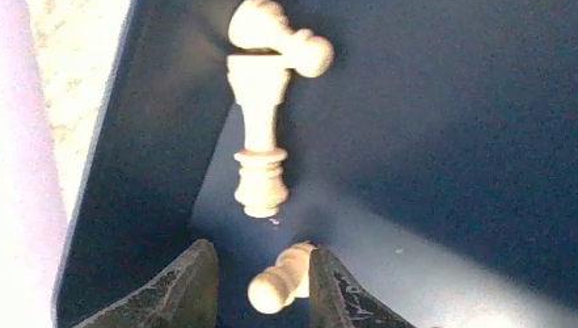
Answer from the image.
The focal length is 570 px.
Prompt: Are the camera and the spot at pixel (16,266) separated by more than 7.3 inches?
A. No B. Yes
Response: B

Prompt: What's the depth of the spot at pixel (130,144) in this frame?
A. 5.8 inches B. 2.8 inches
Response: A

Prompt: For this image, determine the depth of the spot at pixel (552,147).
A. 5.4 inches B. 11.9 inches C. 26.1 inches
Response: A

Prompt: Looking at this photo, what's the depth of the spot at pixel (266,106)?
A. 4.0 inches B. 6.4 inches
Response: B

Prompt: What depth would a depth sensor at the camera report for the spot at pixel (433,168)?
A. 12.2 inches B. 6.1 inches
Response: B

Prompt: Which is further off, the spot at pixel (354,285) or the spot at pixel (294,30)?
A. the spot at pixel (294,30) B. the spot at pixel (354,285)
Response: A

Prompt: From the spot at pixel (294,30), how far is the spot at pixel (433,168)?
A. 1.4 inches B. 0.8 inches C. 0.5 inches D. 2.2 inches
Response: D

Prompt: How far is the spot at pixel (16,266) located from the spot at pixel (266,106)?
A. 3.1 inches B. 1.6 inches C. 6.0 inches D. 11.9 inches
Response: C

